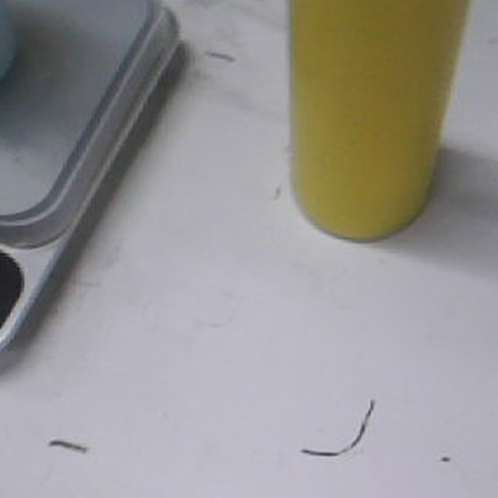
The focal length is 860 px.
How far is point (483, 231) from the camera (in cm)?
38.8
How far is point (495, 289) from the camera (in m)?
0.38
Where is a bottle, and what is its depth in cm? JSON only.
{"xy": [376, 25], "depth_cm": 27.1}
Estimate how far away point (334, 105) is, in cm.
31.0
